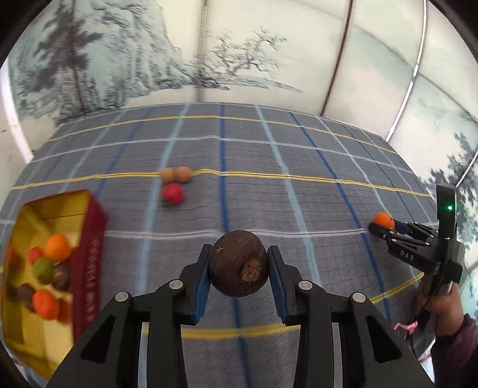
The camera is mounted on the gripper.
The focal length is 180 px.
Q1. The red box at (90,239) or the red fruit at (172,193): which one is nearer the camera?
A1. red box

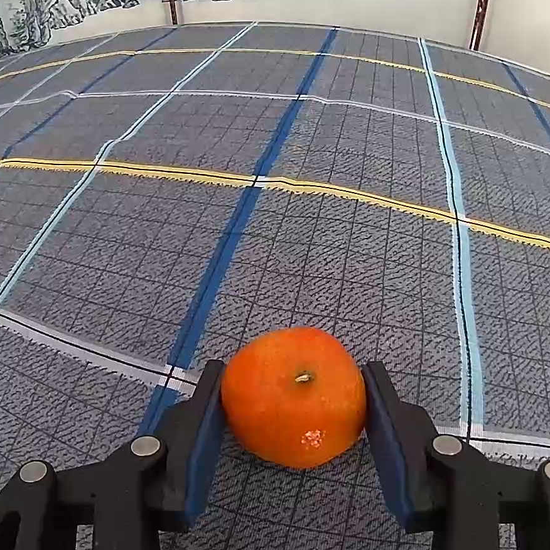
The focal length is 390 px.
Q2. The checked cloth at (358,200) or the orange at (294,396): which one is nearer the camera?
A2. orange

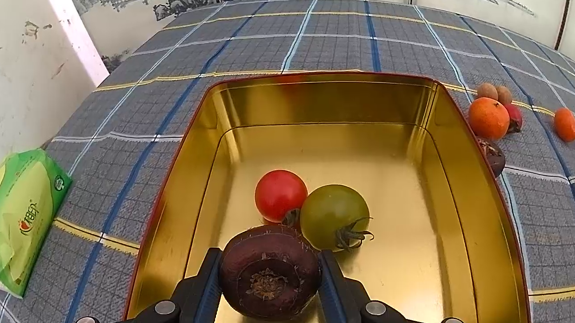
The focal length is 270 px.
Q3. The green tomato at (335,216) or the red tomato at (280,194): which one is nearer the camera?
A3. green tomato

